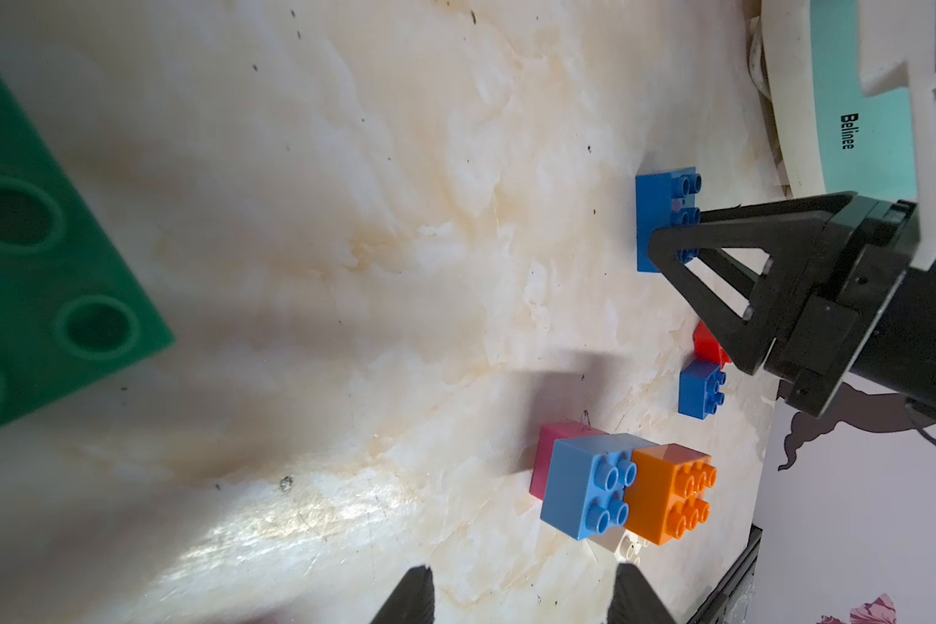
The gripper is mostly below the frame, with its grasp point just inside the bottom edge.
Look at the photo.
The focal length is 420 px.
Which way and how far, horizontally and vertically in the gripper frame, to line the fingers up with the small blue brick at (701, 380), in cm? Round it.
Right 13 centimeters, down 6 centimeters.

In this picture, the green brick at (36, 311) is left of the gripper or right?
Left.

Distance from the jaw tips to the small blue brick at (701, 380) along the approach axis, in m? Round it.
0.20 meters.

